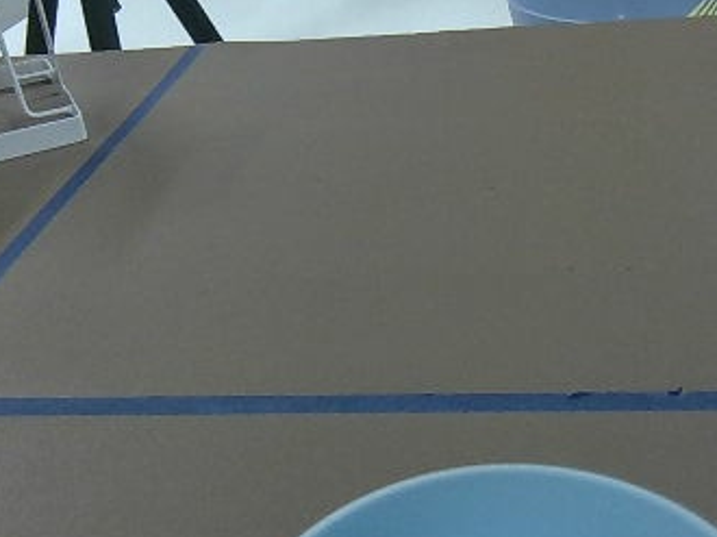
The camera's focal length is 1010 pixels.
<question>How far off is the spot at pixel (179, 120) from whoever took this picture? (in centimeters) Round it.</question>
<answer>57 centimeters</answer>
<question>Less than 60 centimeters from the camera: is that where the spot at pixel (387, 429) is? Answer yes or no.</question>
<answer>yes</answer>
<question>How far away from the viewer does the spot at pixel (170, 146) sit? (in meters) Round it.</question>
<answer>0.54 meters</answer>
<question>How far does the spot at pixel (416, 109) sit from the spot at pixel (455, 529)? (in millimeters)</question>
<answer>405 millimeters</answer>
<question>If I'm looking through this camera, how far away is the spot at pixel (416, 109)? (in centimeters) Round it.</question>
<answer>55 centimeters</answer>
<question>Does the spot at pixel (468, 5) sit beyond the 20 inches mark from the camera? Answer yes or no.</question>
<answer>yes</answer>
